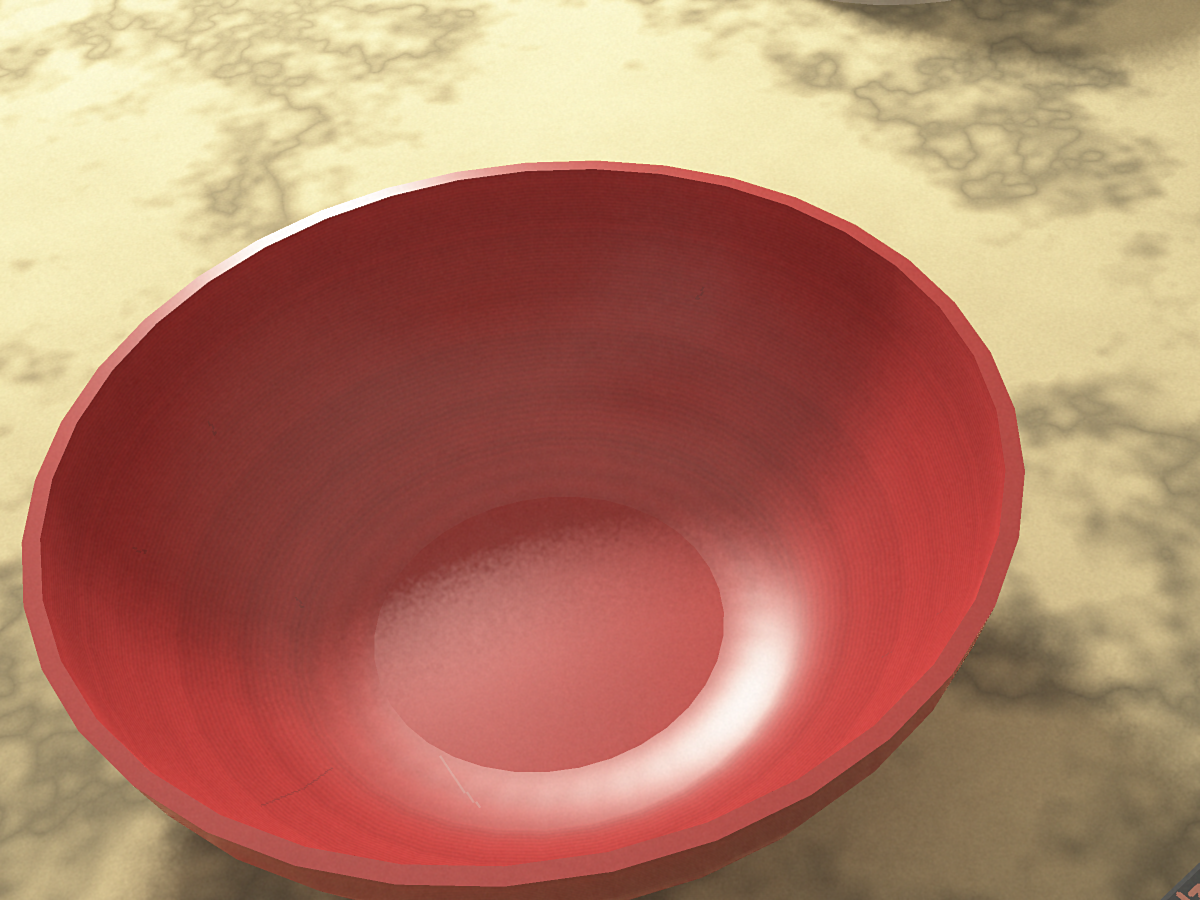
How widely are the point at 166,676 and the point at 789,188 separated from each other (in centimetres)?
20.2

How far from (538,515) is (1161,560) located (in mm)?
120

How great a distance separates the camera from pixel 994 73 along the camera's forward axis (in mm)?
426

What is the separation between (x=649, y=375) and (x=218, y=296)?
0.088 meters

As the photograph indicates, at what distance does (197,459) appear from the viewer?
1.001 ft

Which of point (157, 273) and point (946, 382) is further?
point (157, 273)

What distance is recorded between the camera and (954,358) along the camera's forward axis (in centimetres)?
27.9

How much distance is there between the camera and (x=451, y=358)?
13.10 inches

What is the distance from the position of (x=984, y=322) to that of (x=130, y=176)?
0.227m

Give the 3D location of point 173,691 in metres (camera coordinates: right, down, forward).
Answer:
(-0.072, 0.041, 0.271)

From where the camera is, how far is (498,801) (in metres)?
0.272

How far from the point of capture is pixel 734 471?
31.8cm

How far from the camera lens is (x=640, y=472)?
0.324 m

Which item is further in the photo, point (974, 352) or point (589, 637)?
point (589, 637)

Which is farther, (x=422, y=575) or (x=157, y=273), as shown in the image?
(x=157, y=273)

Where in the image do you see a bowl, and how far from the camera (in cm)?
(524, 532), 31.7 cm

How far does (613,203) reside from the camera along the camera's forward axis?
325mm

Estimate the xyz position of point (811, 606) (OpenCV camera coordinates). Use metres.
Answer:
(0.039, 0.029, 0.292)
